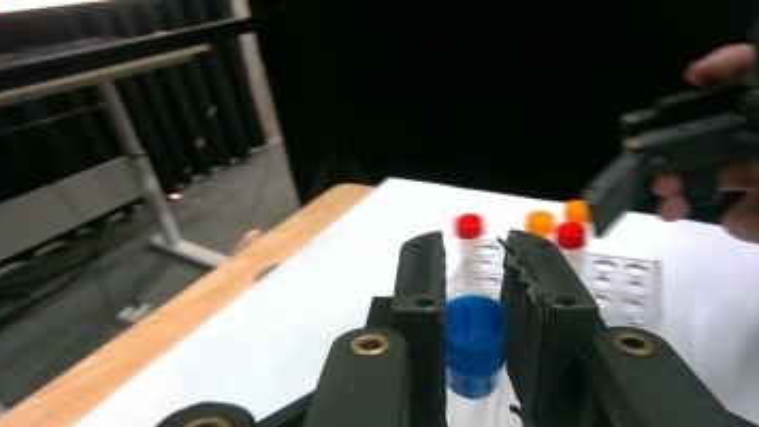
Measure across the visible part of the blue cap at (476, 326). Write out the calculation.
Physical size: about 1.7 cm
Endpoints: (476, 295), (476, 378)
Size in the image = 378 - 295 = 83 px
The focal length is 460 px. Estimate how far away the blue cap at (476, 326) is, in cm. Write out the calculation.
Depth = focal length * physical size / size in the image = 460 * 1.7 / 83 = 9.4 cm
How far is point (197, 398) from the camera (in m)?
0.381
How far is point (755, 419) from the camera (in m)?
0.325
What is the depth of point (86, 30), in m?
1.725
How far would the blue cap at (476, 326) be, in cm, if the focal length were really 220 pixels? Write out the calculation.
Depth = focal length * physical size / size in the image = 220 * 1.7 / 83 = 4.5 cm
